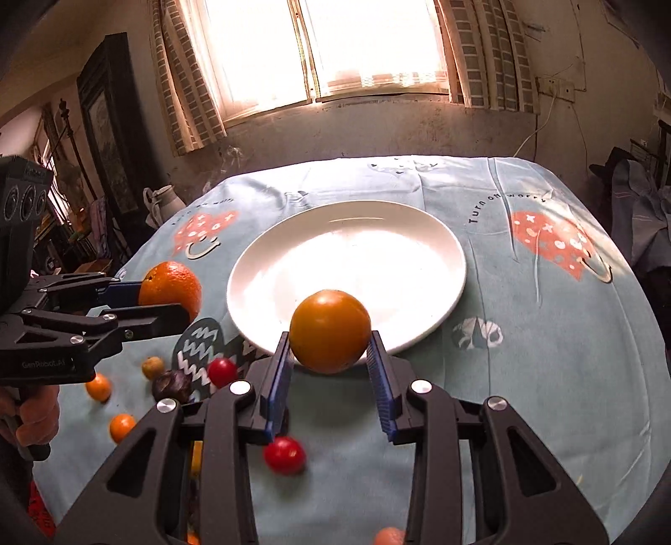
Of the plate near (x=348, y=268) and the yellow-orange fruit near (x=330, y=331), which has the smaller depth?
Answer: the yellow-orange fruit
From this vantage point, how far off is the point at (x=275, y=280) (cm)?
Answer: approximately 30.4 cm
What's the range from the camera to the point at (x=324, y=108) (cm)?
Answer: approximately 91.1 cm
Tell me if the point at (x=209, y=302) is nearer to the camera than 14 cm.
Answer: nope
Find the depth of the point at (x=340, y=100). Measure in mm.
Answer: approximately 873 mm
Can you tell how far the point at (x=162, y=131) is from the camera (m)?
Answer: approximately 1.115 m
